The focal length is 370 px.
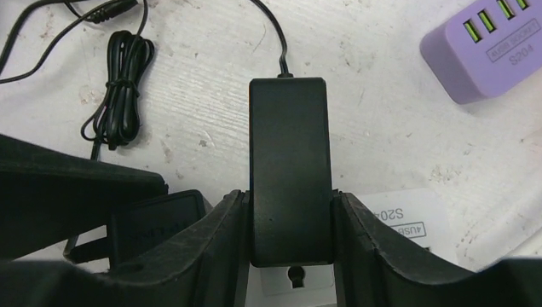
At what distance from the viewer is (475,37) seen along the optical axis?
18.5cm

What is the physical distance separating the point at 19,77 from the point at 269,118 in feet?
0.54

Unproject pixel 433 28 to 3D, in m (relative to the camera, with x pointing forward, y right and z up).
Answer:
(0.217, 0.099, 0.076)

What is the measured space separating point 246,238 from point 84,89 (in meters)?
0.15

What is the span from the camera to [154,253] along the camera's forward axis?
0.09m

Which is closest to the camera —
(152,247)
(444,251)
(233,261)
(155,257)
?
(155,257)

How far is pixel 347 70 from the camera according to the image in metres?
0.22

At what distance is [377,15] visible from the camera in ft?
0.72

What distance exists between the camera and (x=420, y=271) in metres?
0.07

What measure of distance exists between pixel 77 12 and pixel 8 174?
155 mm

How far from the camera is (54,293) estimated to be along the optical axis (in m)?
0.04

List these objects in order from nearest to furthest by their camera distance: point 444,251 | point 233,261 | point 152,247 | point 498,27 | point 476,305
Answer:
point 476,305
point 233,261
point 152,247
point 498,27
point 444,251

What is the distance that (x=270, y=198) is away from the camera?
13.1cm

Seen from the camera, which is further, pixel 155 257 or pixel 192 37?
pixel 192 37

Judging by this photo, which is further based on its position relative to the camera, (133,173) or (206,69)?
(206,69)

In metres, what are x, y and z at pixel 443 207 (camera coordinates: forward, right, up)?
(0.211, 0.102, -0.032)

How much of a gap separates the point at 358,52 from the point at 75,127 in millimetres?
169

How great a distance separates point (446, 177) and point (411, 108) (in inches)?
1.82

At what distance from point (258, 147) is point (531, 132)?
181 mm

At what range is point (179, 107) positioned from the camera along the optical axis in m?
0.22

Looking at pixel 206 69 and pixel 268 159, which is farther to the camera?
pixel 206 69

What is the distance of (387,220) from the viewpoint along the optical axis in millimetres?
211

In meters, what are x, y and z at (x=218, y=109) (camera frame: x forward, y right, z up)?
(0.217, -0.030, 0.025)
